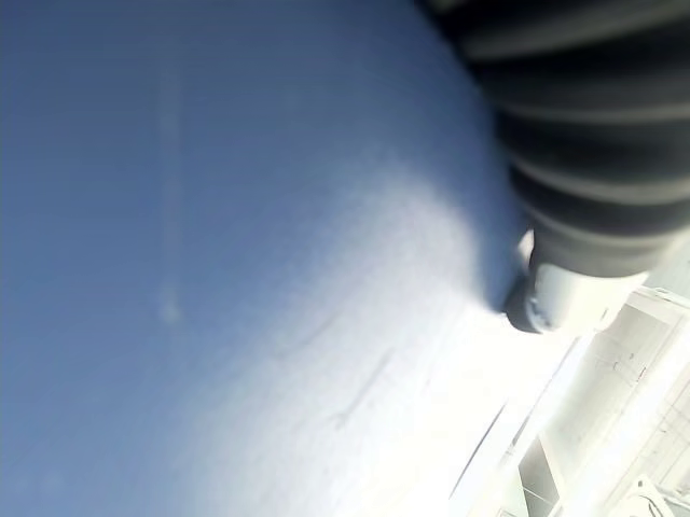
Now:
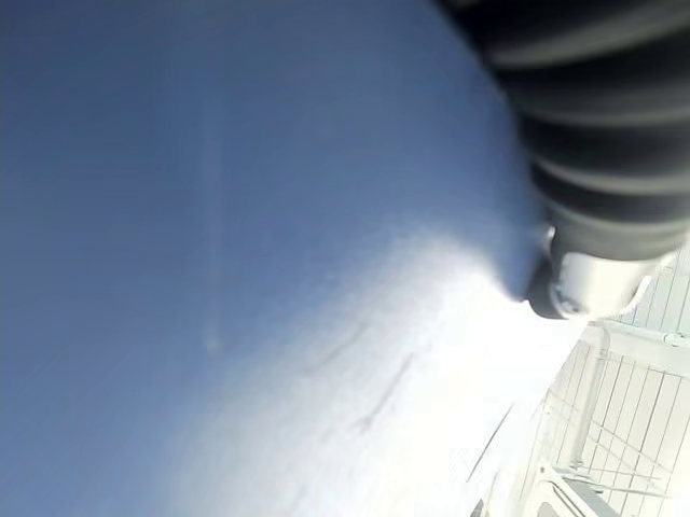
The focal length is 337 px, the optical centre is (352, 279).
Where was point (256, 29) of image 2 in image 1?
out of view
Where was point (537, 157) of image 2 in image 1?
on the gripper
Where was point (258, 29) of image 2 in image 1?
out of view
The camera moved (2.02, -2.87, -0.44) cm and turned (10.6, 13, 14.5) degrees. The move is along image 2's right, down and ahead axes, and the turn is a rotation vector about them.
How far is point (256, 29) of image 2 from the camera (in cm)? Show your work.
In image 1: out of view, so can't triangulate
Depth ≈ 4.3 cm
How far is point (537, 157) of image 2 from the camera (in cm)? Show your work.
In image 1: it moves with the camera, so can't triangulate
Depth ≈ 8.6 cm
